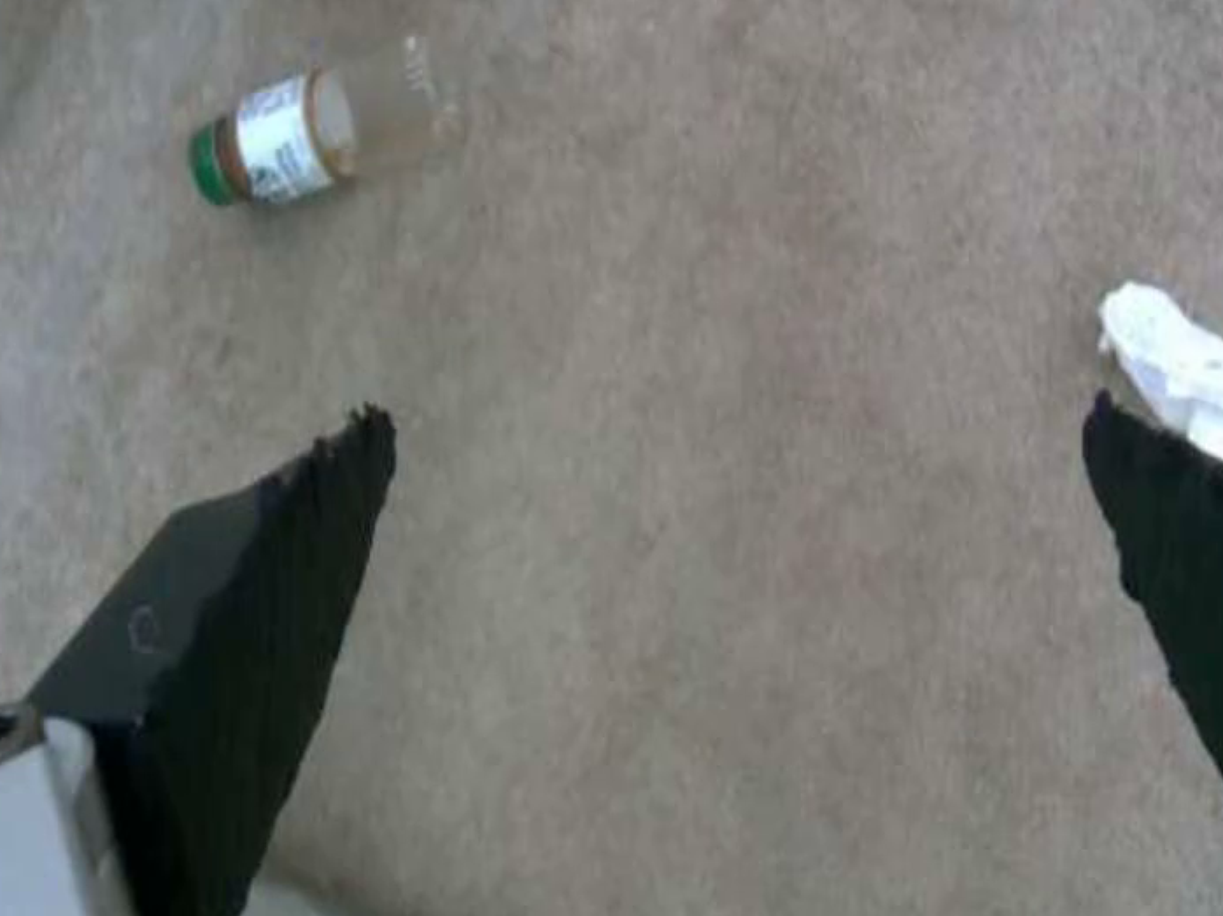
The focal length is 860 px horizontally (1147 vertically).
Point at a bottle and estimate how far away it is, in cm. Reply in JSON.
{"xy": [379, 112], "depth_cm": 51.8}
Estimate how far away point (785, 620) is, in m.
0.445
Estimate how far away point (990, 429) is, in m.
0.443
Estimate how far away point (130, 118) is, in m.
0.606
